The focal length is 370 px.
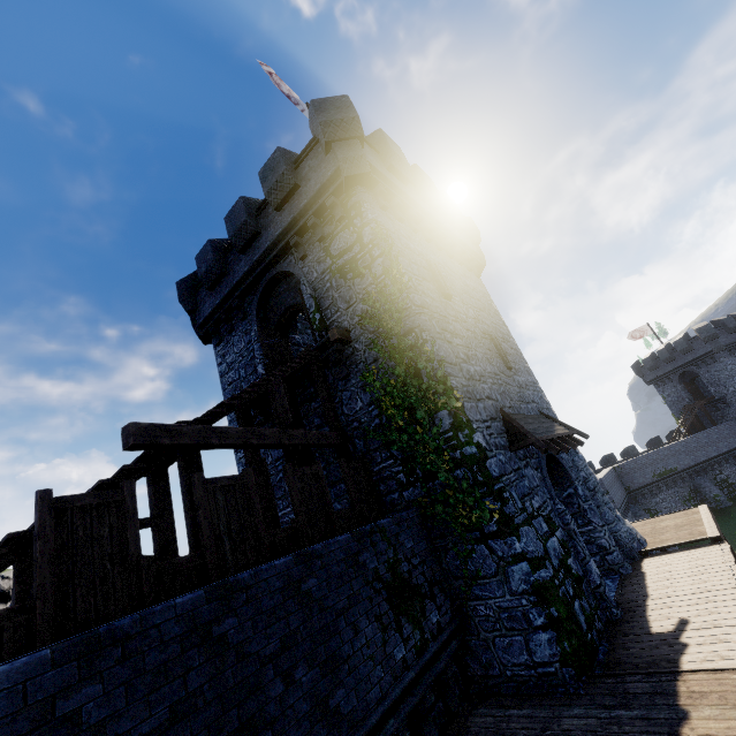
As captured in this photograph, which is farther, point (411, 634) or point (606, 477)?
point (606, 477)

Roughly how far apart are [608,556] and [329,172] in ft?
51.3

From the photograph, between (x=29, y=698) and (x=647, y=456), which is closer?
(x=29, y=698)

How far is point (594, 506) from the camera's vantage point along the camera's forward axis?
13.6 meters

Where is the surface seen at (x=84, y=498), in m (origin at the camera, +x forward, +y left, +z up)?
(4.88, 3.75, -1.71)

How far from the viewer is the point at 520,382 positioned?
14.5 meters

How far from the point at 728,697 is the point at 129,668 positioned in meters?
8.19

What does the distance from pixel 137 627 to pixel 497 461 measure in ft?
25.0

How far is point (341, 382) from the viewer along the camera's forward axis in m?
11.6

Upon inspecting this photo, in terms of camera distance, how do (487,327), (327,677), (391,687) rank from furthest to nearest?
(487,327) → (391,687) → (327,677)

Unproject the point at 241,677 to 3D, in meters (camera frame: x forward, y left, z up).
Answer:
(4.44, 1.53, -3.71)

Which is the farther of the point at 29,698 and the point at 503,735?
the point at 503,735

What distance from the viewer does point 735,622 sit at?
7394mm

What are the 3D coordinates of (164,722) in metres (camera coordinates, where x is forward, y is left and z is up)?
(3.72, 2.05, -3.56)

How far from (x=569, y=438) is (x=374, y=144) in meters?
13.1

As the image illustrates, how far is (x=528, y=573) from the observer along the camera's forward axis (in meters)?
7.83

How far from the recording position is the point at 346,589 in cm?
633

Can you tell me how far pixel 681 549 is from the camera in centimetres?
1218

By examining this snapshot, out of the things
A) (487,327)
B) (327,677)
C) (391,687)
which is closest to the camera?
(327,677)

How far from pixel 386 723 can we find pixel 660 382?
56662mm

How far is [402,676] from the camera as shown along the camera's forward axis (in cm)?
638

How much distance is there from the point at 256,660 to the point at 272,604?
2.12 feet

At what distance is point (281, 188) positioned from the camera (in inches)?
519
